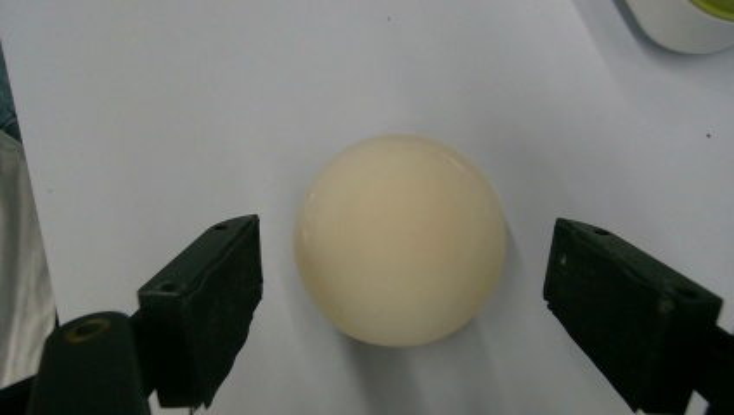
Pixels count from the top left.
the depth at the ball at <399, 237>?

Somewhere near 4.3 inches.

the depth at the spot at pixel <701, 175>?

Somewhere near 5.8 inches.

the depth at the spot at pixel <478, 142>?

Somewhere near 5.9 inches.

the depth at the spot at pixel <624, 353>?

Somewhere near 2.8 inches.

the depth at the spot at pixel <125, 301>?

Somewhere near 5.6 inches.

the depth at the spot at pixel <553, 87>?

Somewhere near 6.0 inches.

